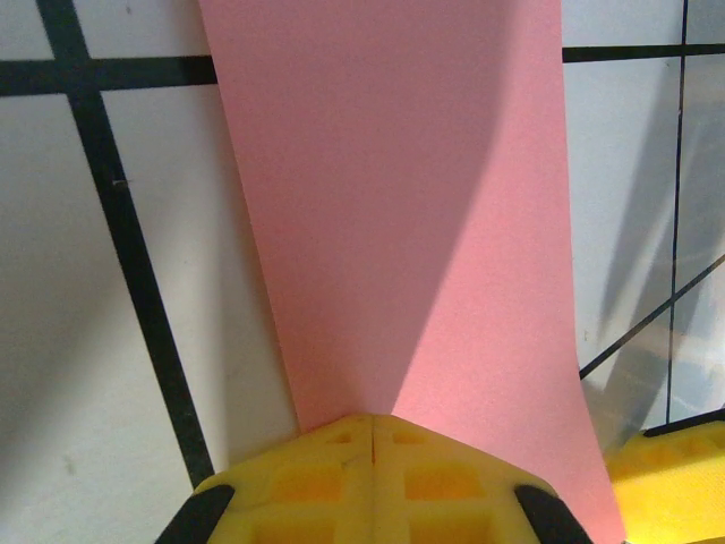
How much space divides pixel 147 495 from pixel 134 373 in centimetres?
2.0

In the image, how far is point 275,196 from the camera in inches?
2.95

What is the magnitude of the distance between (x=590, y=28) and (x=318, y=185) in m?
0.10

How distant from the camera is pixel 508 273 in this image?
11.8 centimetres

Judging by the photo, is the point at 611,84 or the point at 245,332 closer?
the point at 245,332

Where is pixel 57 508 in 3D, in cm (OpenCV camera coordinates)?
(-4.2, 3.3, 6.2)

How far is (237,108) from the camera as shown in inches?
2.72

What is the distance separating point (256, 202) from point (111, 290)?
2.5cm

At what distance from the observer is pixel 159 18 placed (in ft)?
0.20

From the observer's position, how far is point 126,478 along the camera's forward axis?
0.07 meters

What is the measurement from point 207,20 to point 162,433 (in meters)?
0.06

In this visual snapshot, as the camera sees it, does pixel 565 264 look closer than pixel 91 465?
No

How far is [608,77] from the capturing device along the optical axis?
136mm

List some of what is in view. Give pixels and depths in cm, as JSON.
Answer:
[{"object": "sheet", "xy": [397, 204], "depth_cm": 9.2}]

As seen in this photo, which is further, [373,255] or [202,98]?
[373,255]

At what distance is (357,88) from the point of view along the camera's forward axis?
0.08 meters

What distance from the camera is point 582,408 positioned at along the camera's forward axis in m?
0.15

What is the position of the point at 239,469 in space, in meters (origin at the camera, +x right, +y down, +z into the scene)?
(-0.019, 0.030, 0.069)
